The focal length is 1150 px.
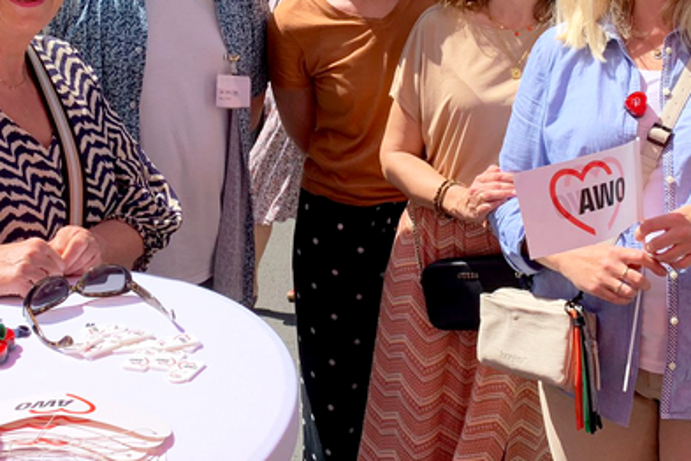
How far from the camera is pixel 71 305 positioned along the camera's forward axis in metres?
2.03

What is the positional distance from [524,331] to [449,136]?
64 cm

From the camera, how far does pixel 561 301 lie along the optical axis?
2.34 metres

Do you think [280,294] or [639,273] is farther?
[280,294]

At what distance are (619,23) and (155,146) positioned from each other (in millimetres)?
1310

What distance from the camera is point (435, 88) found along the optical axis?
9.23 feet

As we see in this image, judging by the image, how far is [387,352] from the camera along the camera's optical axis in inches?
115

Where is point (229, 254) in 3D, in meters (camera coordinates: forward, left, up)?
(3.25, 0.33, -0.07)

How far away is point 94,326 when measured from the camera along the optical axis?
1934 mm

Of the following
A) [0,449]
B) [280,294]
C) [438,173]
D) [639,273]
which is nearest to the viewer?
[0,449]

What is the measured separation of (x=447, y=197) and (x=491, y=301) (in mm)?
336

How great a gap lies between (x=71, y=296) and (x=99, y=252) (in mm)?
156

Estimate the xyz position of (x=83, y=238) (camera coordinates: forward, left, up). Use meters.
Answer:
(2.14, 0.49, -0.02)

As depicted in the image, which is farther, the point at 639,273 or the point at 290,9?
the point at 290,9

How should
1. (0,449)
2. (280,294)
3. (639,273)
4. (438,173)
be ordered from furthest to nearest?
(280,294)
(438,173)
(639,273)
(0,449)

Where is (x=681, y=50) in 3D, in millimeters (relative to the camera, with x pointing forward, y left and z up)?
(2278, -655, 354)

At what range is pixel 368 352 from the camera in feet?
10.5

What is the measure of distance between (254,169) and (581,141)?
10.4ft

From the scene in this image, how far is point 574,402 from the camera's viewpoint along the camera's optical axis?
7.85 ft

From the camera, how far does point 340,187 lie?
313 centimetres

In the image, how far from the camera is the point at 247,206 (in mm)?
3254

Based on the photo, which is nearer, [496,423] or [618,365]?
[618,365]

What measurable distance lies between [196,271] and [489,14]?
109cm
